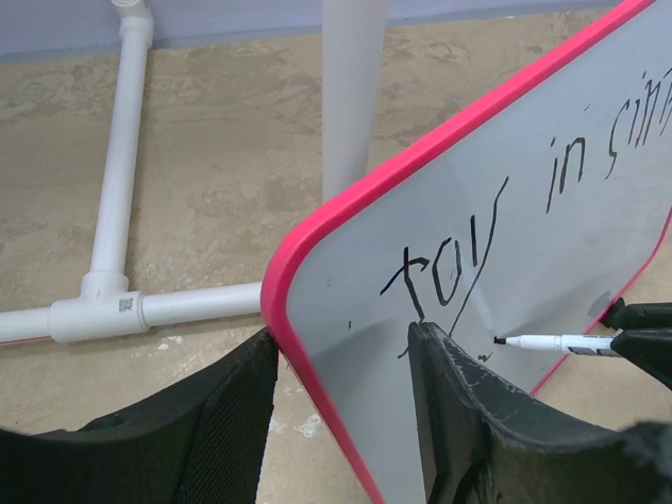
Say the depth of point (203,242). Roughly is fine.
Roughly 431 mm from the viewpoint.
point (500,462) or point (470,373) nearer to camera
It looks like point (500,462) is nearer.
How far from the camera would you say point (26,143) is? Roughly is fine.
Roughly 484 mm from the viewpoint.
